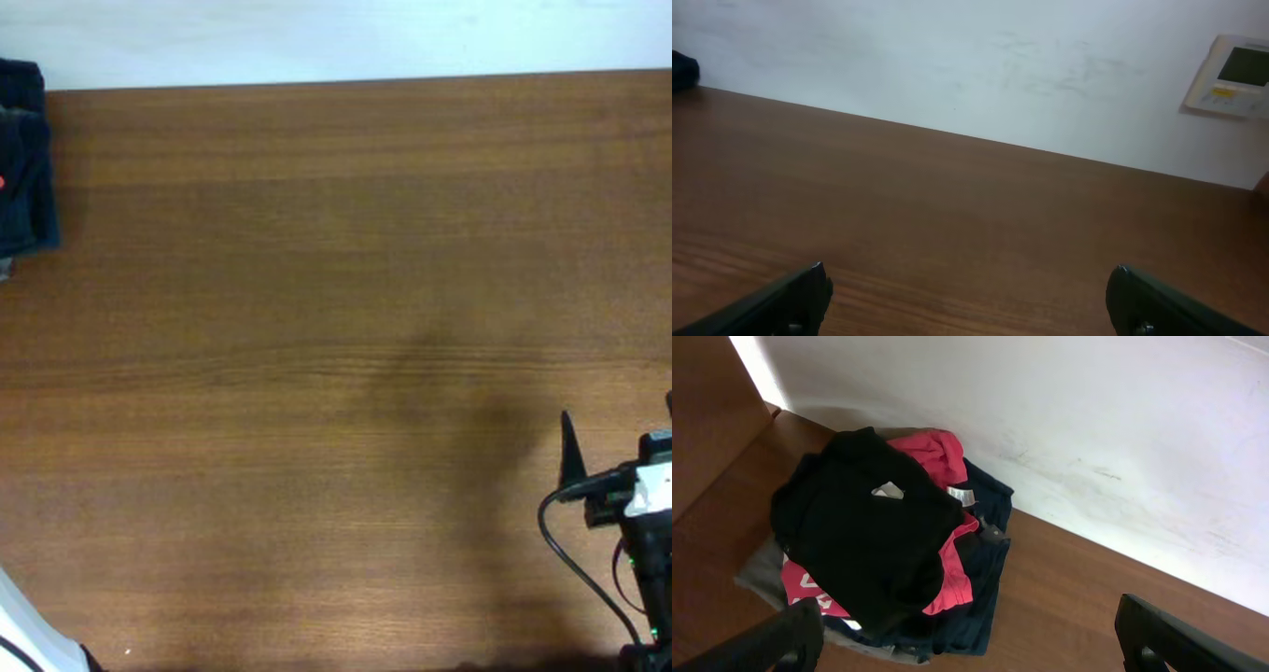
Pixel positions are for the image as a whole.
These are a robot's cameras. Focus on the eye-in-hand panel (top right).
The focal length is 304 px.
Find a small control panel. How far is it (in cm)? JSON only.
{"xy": [1230, 76], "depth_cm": 51.9}
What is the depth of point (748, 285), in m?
0.267
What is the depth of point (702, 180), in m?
0.380
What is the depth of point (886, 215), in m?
0.377
